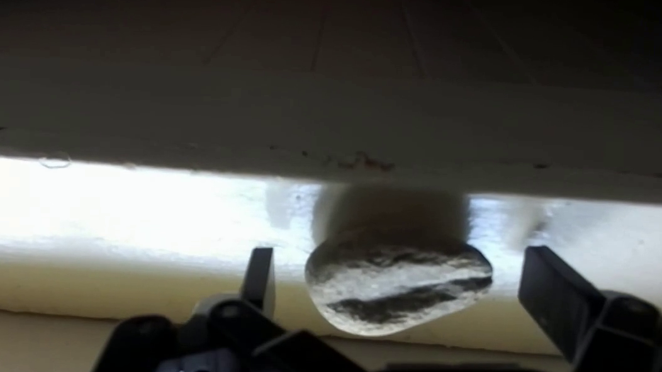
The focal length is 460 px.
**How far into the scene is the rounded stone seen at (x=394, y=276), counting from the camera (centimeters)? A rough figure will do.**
Roughly 14 centimeters from the viewpoint.

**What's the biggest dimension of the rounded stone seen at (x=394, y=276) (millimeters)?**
56 millimeters or so.

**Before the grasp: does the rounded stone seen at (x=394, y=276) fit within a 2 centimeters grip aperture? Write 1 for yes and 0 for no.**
0

